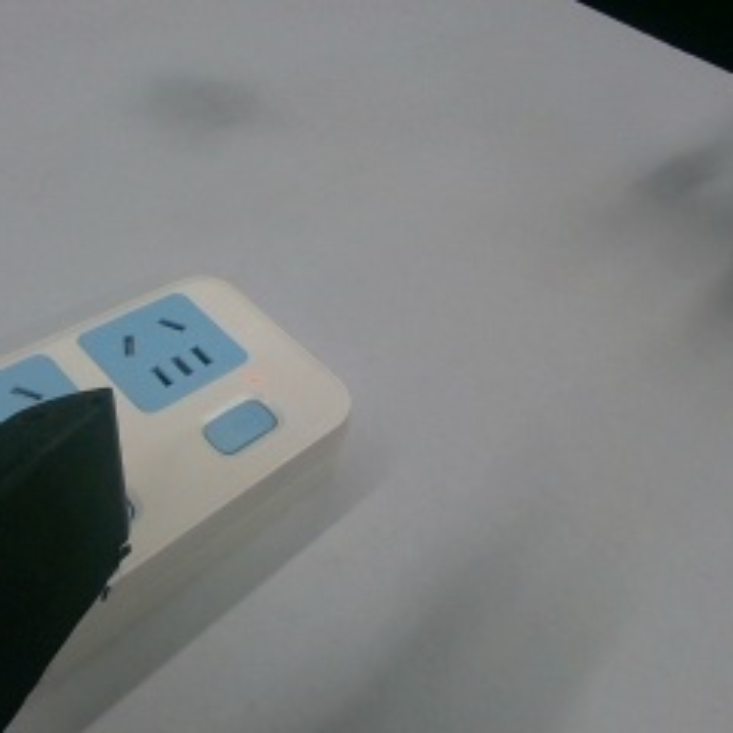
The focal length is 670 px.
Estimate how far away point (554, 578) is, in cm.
19.2
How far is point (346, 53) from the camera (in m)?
0.393
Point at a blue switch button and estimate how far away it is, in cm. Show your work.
Pixel: (248, 419)
Edge pixels: (210, 445), (267, 409)
Size in the image = √((267 - 210)² + (445 - 409)²) = 67 px
Physical size ≈ 1.7 cm
Distance from the camera = focal length · physical size / size in the image = 670 · 1.7 / 67 = 17.0 cm
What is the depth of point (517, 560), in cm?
19.4
